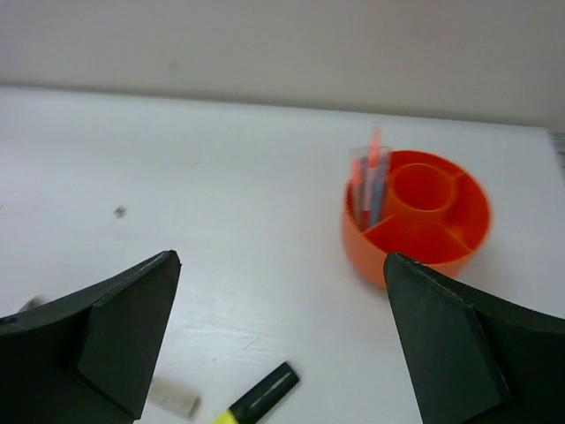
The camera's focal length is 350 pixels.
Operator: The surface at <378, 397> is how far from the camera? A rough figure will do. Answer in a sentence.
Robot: It's roughly 0.34 m from the lens.
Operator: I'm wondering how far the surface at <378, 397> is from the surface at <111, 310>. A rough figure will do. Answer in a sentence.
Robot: They're about 0.32 m apart.
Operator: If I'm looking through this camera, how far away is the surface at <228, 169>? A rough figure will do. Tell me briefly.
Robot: Looks like 0.53 m.
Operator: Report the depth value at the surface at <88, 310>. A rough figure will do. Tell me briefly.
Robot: Estimated at 0.08 m.
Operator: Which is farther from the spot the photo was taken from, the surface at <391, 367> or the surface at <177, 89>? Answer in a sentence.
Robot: The surface at <177, 89> is further.
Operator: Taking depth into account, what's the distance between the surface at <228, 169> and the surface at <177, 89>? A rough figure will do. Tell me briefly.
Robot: Roughly 0.22 m.
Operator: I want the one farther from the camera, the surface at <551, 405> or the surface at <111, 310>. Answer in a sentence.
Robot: The farther one is the surface at <111, 310>.
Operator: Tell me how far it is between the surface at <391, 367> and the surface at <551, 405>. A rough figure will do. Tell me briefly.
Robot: Estimated: 0.33 m.
